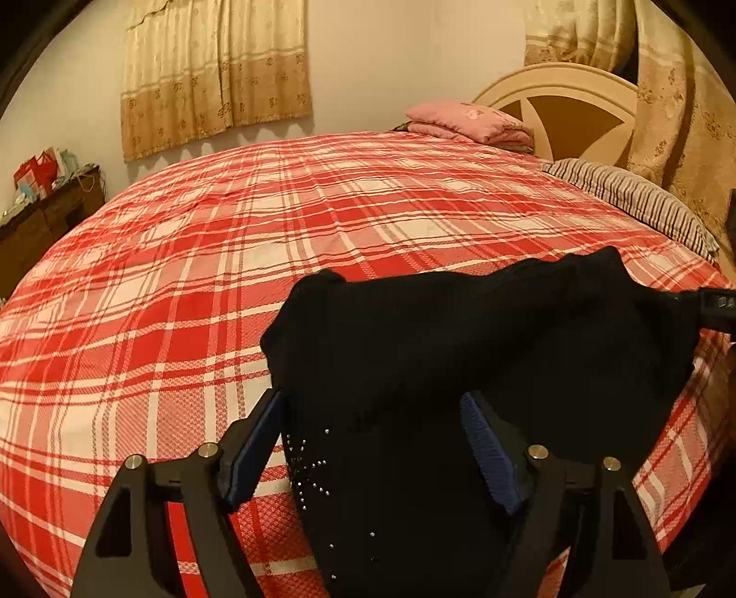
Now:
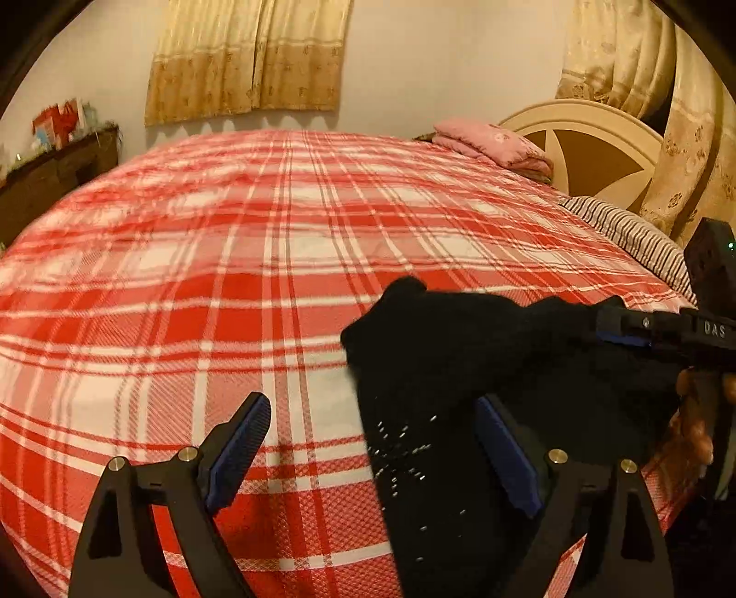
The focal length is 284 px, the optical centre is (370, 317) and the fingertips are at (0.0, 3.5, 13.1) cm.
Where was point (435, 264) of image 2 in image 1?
[391, 251]
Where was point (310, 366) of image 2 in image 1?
[246, 376]
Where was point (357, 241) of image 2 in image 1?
[310, 242]
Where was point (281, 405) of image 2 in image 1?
[220, 417]
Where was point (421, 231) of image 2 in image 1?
[379, 220]
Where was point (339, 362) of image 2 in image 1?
[267, 369]
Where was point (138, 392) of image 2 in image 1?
[108, 416]
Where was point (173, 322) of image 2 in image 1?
[136, 349]
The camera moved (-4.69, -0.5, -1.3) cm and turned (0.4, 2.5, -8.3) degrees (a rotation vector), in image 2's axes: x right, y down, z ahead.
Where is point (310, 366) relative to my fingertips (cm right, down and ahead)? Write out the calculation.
In image 1: (246, 376)
Lens distortion: too large to triangulate
Estimated depth ≈ 16.1 cm
Right of the camera = (x − centre x) × depth / focal length = (310 − 370) × 16.1 / 284 = -3.4 cm
Down from the camera = (y − centre y) × depth / focal length = (366 − 317) × 16.1 / 284 = 2.8 cm
Offset = (right, down, depth) − fingertips = (-3.4, 2.8, 16.1) − (0.0, 3.5, 13.1) = (-3.4, -0.7, 3.0) cm
Would the fingertips close on that exact spot? no
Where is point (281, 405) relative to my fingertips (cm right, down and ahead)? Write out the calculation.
In image 1: (220, 417)
Lens distortion: too large to triangulate
Estimated depth ≈ 14.1 cm
Right of the camera ≈ -4.8 cm
Down from the camera ≈ 4.7 cm
Offset = (right, down, depth) − fingertips = (-4.8, 4.7, 14.1) − (0.0, 3.5, 13.1) = (-4.8, 1.2, 1.0) cm
Would the fingertips close on that exact spot? maybe
